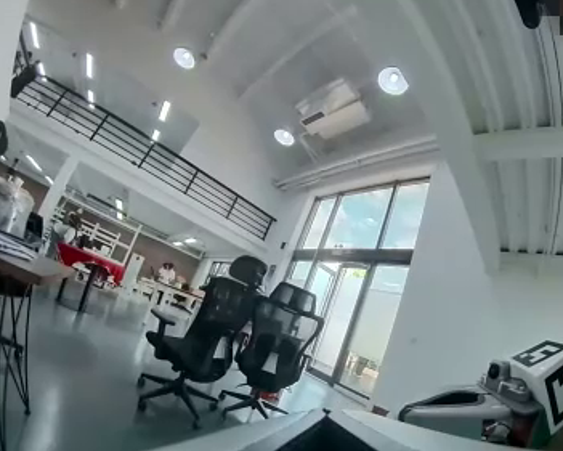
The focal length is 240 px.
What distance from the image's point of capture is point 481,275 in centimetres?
249.7

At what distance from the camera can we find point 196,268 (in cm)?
758.4

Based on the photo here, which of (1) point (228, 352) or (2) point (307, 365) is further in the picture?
(2) point (307, 365)

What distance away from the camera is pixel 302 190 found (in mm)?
7423

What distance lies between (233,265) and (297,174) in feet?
19.432

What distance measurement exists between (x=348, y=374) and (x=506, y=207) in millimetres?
3472

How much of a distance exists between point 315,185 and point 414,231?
3.442 meters

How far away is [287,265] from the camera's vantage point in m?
6.377

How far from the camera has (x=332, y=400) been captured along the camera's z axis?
2738 millimetres

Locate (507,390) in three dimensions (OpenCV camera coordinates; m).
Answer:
(0.214, 0.146, 0.132)

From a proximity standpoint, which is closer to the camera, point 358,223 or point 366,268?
point 366,268

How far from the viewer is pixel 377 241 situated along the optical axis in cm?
461.1

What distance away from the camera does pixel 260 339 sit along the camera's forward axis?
5.340ft

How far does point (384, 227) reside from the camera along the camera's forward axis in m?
4.664

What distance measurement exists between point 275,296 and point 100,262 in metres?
2.628

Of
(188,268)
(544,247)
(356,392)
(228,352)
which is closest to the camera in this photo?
(228,352)

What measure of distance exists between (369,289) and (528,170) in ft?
10.756

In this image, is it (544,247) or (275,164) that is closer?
(544,247)

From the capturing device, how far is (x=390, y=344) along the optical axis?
296.2 cm

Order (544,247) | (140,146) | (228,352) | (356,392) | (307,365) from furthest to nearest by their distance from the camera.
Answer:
(140,146)
(307,365)
(356,392)
(544,247)
(228,352)

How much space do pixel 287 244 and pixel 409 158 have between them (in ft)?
11.883

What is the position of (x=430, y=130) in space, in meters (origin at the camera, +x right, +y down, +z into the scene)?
(2.730, -1.963, 4.177)

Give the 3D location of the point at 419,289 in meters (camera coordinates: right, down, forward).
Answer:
(2.009, 0.870, 3.091)
